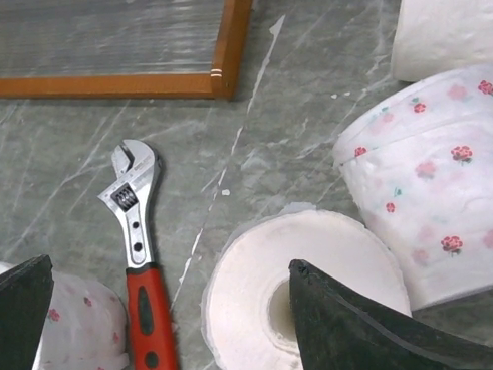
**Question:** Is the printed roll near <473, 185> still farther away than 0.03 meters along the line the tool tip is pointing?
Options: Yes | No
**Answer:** Yes

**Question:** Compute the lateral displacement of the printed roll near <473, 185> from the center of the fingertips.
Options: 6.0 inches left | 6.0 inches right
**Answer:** 6.0 inches right

